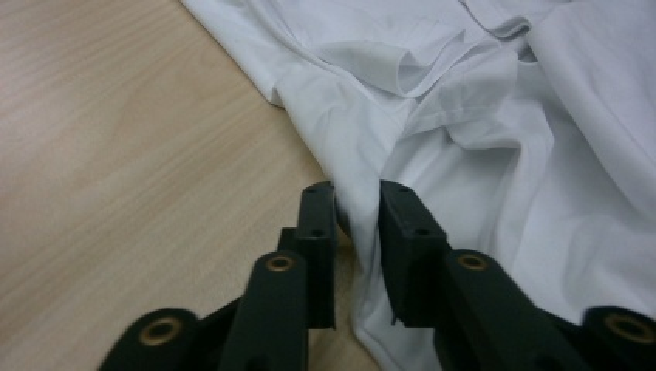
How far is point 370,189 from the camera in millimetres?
97

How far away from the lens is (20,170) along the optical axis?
127 mm

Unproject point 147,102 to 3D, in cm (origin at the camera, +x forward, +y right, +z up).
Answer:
(14.9, -8.0, 3.7)

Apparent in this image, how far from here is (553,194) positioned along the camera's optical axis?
0.119 metres

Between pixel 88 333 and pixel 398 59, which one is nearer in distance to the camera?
pixel 88 333

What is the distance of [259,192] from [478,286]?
0.088 meters

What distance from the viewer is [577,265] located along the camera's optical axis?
3.90 inches

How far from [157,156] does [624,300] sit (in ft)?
0.535

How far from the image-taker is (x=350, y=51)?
148 millimetres

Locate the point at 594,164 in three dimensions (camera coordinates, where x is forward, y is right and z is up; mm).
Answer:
(130, 104, 8)

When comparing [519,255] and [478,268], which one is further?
[519,255]

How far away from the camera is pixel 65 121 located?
5.53 inches

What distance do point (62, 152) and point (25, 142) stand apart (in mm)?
16

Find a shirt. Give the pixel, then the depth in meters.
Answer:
(344, 122), 0.120 meters

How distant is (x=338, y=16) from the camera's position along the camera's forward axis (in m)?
0.178

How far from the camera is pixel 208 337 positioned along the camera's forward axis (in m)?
0.061

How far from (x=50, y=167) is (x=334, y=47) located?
0.127 metres

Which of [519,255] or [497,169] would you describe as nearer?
[519,255]
